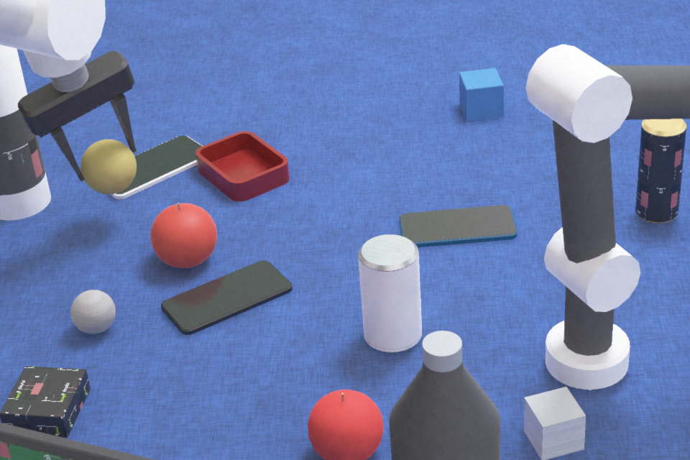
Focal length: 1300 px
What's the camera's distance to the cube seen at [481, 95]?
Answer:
185 cm.
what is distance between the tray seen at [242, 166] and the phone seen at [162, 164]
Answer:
11 cm.
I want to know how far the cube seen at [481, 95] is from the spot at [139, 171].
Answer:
49 cm.
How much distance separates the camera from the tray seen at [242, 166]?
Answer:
181 cm.
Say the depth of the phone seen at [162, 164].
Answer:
182 cm.
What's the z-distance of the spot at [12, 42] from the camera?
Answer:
145 cm.
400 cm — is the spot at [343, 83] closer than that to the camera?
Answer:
Yes.
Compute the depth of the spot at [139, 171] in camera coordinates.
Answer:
180 cm.
